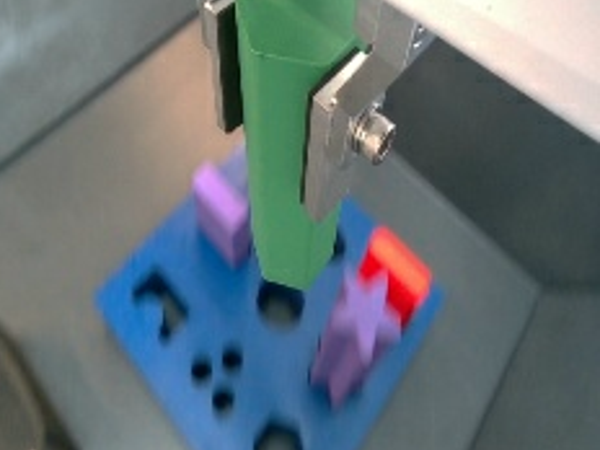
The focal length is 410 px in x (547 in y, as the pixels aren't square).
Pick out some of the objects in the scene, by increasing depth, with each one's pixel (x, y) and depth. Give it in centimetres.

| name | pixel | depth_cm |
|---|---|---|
| purple star block | [363, 324] | 25.1 |
| red block | [409, 280] | 32.0 |
| purple star block | [221, 208] | 33.9 |

